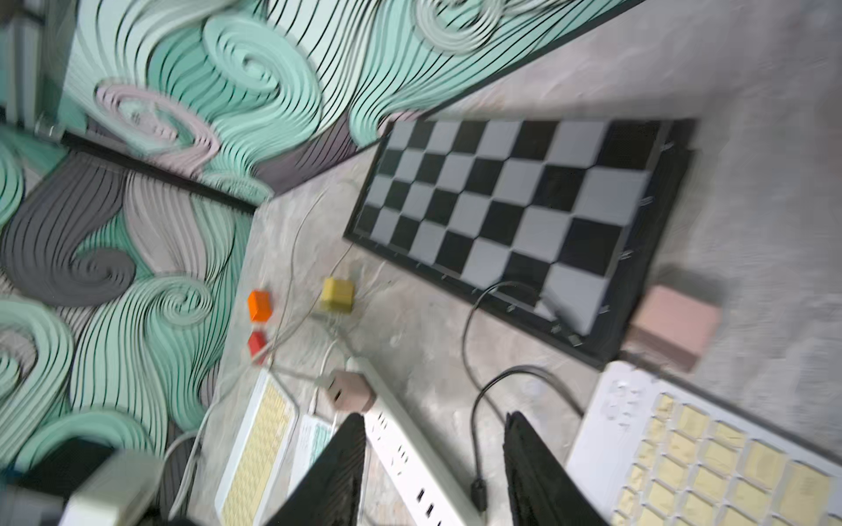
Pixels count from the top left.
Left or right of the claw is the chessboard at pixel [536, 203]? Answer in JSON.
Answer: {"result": "right"}
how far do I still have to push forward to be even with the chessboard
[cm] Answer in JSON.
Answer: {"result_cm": 19.4}
